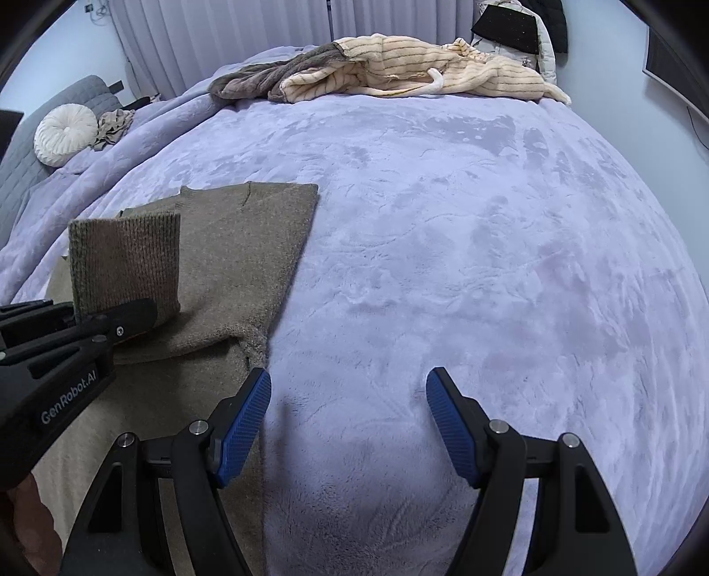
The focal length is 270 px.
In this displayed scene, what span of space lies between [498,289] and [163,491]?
26.5cm

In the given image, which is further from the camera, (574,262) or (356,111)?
(356,111)

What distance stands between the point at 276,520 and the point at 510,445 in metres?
0.121

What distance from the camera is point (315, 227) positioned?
221mm

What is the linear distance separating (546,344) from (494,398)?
0.179ft

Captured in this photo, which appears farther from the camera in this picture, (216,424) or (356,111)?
(356,111)

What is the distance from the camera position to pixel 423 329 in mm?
161

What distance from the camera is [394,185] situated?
235 mm

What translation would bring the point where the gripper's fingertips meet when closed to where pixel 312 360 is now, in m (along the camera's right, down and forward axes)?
(-0.021, -0.003, 0.028)

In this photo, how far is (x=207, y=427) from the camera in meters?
0.073

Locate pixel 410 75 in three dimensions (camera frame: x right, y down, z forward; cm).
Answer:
(12.1, -43.3, 37.2)

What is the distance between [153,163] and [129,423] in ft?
1.538

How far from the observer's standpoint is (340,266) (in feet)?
0.642

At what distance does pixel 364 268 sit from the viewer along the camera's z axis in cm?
19.1

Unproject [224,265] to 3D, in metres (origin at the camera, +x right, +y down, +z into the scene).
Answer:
(-0.099, -0.031, 0.204)

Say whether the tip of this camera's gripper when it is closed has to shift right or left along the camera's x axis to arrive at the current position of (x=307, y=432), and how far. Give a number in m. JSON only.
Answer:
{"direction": "left", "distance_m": 0.022}

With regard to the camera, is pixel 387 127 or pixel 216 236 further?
pixel 387 127

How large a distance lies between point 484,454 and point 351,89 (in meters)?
0.561

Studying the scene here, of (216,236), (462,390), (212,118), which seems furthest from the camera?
(212,118)

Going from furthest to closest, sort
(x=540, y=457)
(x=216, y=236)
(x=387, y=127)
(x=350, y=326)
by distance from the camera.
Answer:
1. (x=387, y=127)
2. (x=216, y=236)
3. (x=350, y=326)
4. (x=540, y=457)

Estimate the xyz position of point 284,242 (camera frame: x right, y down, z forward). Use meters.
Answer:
(-0.049, -0.047, 0.204)

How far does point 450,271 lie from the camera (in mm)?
182

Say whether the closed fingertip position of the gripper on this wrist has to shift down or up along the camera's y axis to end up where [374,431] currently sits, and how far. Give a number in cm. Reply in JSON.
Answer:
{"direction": "down", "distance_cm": 3.1}

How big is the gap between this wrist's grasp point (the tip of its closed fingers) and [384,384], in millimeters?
26

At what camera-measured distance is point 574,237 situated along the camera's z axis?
182 millimetres

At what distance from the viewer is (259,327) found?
0.541 ft

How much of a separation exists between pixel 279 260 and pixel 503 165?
0.856ft
